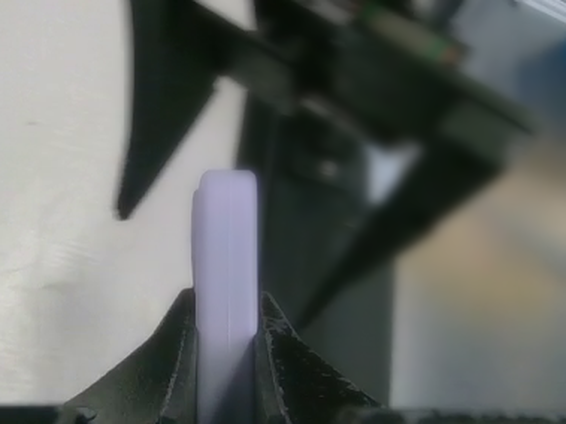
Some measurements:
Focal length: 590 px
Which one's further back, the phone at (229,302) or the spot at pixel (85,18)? The spot at pixel (85,18).
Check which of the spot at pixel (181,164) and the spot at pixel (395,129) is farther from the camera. The spot at pixel (181,164).
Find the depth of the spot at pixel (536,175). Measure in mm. 692mm.
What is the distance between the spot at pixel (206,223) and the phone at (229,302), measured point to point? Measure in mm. 18mm.
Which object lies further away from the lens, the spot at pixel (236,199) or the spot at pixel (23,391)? The spot at pixel (23,391).
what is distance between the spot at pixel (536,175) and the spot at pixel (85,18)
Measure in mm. 512mm.
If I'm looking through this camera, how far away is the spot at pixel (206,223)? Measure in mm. 124mm.
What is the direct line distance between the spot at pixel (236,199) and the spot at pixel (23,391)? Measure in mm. 321mm.
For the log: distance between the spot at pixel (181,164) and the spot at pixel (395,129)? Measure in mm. 297mm.
